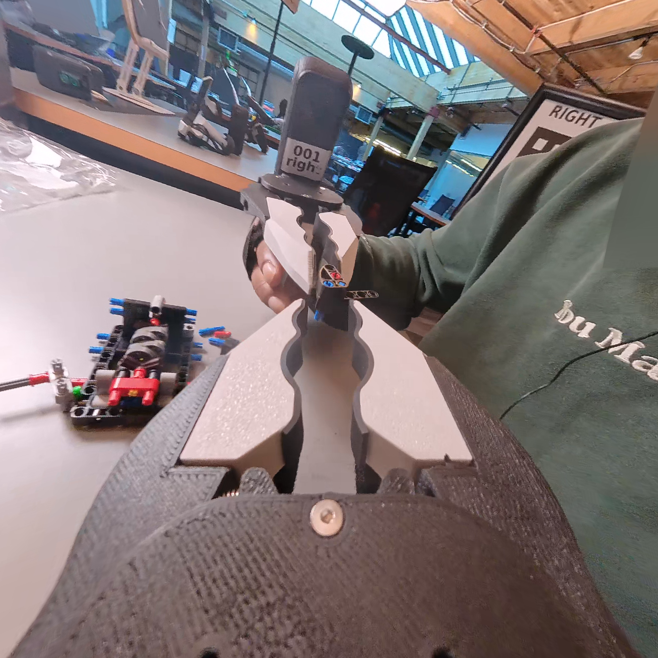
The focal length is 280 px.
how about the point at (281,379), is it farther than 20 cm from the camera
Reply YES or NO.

NO

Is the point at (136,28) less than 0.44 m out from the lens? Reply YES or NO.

NO

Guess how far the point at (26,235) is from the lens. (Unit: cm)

27.2

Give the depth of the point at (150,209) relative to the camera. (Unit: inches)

17.0

